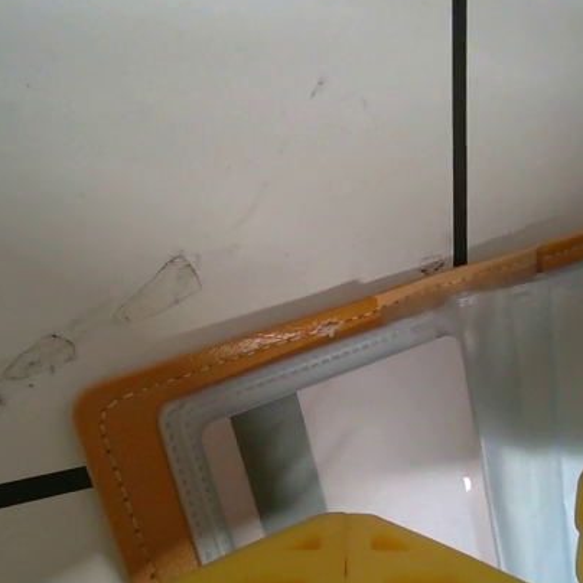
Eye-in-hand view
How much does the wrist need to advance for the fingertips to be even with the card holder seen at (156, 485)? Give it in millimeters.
About 5 mm.
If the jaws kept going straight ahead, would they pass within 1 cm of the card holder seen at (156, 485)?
No.
